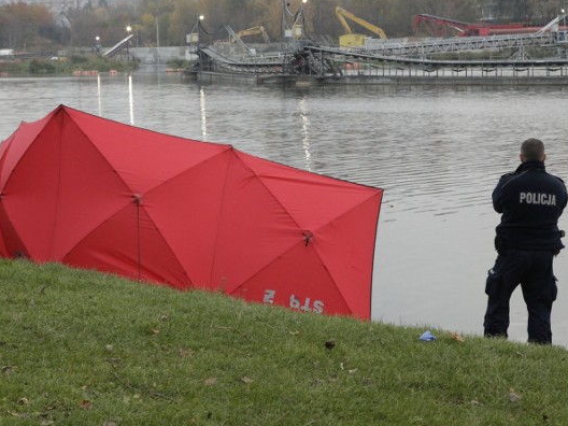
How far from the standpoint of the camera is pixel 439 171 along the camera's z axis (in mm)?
25682

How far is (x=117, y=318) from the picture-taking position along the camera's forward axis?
7896 millimetres

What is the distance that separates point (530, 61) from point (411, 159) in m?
43.0

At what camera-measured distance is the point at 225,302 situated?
8825mm

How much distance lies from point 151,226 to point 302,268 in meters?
1.61

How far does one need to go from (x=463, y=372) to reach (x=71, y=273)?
4175mm

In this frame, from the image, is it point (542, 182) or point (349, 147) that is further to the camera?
point (349, 147)

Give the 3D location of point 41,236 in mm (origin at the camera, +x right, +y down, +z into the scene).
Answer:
(-2653, 254, 11719)

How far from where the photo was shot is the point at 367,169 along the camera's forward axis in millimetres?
25970

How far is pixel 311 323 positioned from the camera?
8.10 meters

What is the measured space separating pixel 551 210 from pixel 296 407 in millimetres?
3600

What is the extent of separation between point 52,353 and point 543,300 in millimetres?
4302

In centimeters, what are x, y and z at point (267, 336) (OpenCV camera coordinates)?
(-12, 87, 765)

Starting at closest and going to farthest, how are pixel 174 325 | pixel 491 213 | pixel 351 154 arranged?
pixel 174 325 < pixel 491 213 < pixel 351 154

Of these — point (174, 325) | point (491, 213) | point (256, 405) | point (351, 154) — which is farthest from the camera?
point (351, 154)

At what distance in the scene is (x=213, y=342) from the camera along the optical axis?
7.47 metres

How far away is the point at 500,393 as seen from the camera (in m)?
6.69

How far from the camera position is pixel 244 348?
24.2ft

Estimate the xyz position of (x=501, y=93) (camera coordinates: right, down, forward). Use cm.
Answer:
(1197, -661, 6012)

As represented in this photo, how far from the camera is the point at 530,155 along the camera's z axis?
29.7 ft

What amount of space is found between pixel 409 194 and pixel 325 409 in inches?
621

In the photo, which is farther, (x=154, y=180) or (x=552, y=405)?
(x=154, y=180)

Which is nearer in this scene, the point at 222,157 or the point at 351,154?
the point at 222,157
